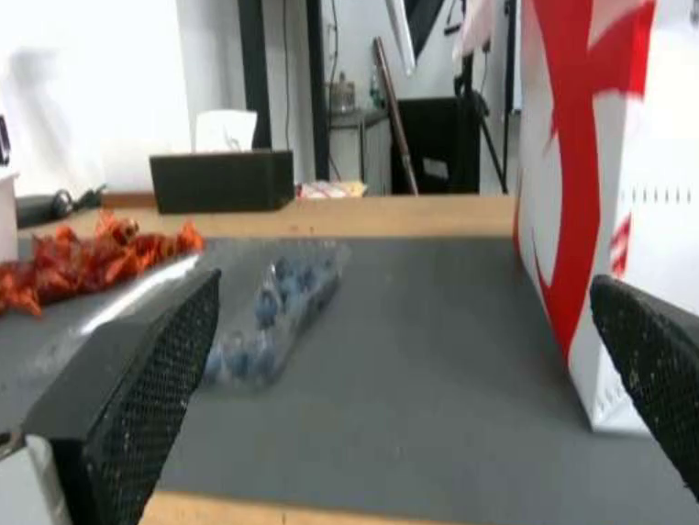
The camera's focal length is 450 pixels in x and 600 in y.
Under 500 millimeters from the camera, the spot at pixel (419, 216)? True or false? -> False.
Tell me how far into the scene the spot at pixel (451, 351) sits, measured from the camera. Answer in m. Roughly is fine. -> Looks like 0.32 meters.
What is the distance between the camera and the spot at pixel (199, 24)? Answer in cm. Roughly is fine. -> That's 91 centimeters.
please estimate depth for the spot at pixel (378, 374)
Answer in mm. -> It's about 300 millimeters away.
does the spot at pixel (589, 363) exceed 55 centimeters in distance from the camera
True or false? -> False.
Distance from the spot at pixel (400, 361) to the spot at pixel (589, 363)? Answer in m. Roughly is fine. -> Around 0.12 meters, point to point.
